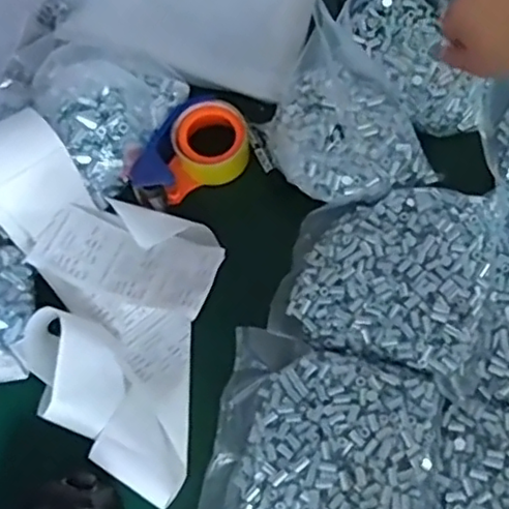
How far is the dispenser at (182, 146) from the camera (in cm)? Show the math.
Opposite edges: (128, 177), (248, 126)
True span ≈ 14.4 cm
Span in pixels = √((248 − 128)² + (177 − 126)²) = 130 px
Focal length ≈ 650 px
Distance = focal length × true span / span in pixels = 650 × 14.4 / 130 = 72.0 cm
